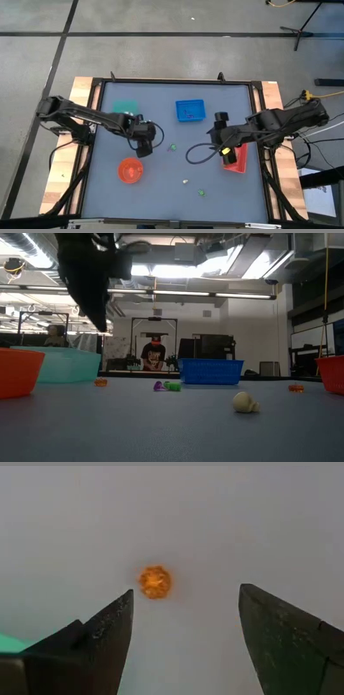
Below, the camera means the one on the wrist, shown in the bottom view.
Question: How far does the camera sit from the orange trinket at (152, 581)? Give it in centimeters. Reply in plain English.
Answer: The orange trinket at (152, 581) appears at a camera distance of 19.3 centimeters.

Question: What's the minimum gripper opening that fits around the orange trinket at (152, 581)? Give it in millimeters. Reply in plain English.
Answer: From the image, the width of the orange trinket at (152, 581) is estimated at 22 millimeters.

